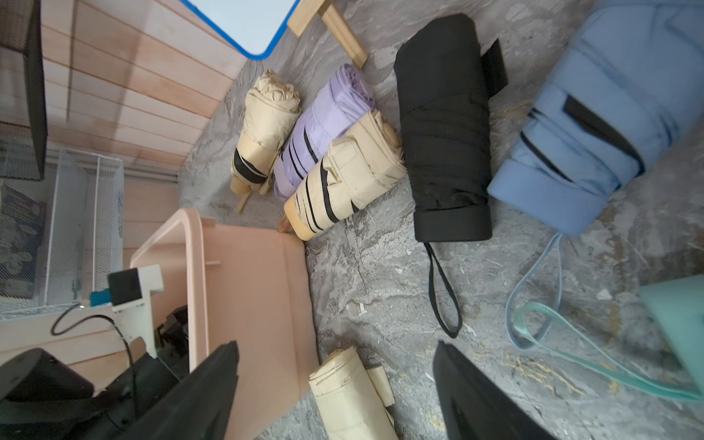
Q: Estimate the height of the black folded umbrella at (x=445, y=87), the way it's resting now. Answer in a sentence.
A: It stands 3.9 centimetres high.
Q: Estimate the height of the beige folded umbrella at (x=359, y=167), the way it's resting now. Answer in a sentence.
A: Its top is 4.6 centimetres up.
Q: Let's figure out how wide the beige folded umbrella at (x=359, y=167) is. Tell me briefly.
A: Best guess: 6.1 centimetres.
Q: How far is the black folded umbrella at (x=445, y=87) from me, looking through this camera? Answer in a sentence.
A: It's 17.5 centimetres away.
